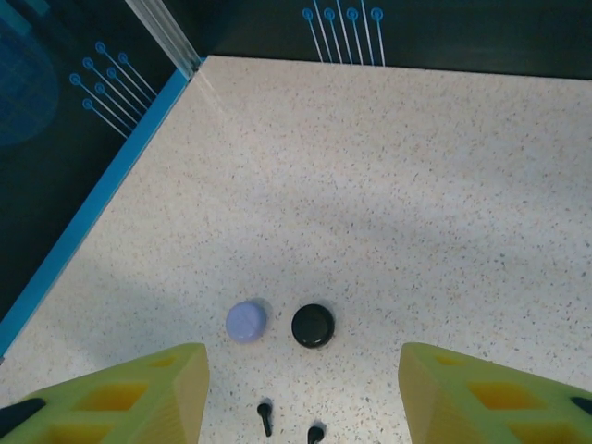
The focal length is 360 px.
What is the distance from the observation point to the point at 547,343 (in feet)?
1.106

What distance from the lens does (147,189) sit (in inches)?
24.32

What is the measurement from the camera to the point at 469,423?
56 mm

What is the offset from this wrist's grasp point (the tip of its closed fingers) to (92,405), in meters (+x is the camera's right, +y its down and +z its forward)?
(-0.040, -0.001, -0.025)

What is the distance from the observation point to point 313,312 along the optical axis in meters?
0.407

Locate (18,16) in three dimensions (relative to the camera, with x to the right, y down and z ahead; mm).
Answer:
(-406, -305, 524)

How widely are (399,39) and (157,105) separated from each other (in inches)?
18.98

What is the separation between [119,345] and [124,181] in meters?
0.296

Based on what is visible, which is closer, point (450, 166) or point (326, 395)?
point (326, 395)

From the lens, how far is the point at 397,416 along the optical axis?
0.351 meters

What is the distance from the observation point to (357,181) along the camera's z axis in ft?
1.588

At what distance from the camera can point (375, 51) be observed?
0.547 metres

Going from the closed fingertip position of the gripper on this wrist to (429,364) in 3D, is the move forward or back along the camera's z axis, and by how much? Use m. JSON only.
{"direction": "back", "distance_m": 0.018}

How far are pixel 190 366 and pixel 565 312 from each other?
38.9 centimetres

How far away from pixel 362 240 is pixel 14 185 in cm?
55.7

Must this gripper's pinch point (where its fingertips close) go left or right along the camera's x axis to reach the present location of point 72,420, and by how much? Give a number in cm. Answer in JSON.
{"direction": "left", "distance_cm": 3.8}

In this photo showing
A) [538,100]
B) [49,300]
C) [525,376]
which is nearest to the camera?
[525,376]

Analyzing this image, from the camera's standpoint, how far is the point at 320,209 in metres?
0.485

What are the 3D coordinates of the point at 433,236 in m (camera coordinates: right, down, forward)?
(0.157, 0.012, 0.418)

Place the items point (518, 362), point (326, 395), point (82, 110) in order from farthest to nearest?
point (82, 110), point (326, 395), point (518, 362)

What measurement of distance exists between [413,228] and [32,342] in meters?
0.585

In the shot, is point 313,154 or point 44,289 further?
point 44,289

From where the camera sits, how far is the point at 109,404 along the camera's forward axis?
0.072m

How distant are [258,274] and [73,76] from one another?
0.474 m

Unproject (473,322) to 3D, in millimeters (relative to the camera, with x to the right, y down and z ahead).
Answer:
(179, 98, 365)

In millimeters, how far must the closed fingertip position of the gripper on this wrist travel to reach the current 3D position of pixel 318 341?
313

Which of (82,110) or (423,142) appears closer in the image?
(423,142)
